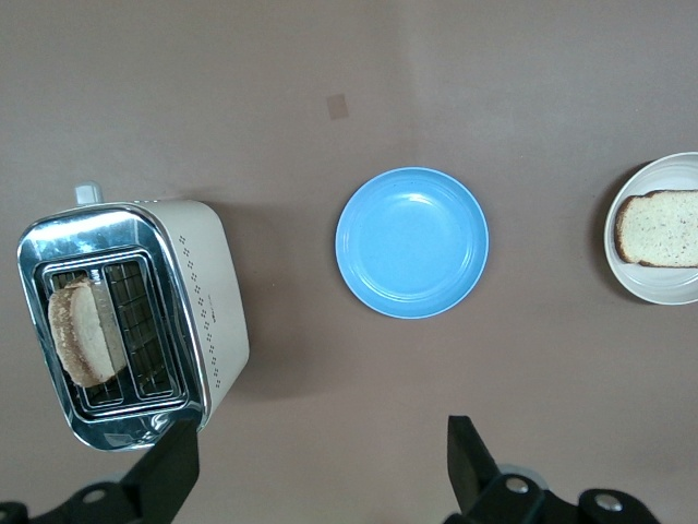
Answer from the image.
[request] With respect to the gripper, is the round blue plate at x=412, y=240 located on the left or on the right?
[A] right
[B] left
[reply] A
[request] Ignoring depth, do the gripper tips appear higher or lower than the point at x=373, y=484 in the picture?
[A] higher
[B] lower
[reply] A
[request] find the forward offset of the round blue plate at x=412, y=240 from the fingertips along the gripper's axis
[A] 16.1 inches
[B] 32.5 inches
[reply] A
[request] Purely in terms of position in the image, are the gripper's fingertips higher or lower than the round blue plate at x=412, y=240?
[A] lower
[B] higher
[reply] A
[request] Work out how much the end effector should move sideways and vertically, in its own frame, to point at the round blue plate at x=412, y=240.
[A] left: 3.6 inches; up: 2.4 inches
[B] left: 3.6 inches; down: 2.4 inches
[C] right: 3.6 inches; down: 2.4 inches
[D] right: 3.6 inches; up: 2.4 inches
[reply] D
